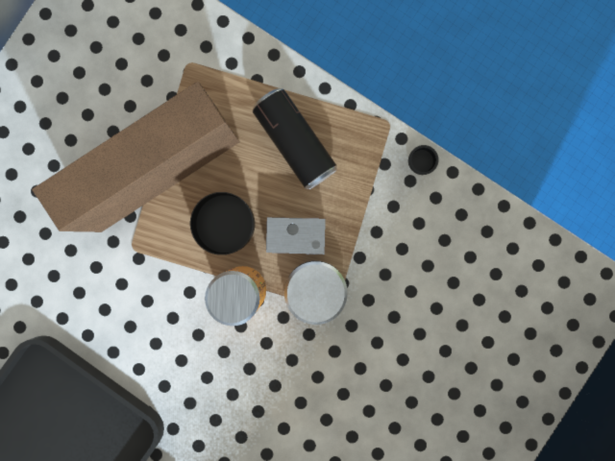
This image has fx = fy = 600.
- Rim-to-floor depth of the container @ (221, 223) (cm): 3.4
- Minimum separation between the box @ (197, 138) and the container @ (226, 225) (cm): 4.3
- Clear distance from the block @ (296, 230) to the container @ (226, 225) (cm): 1.8
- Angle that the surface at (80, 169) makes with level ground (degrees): 0
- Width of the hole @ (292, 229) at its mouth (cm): 1.6
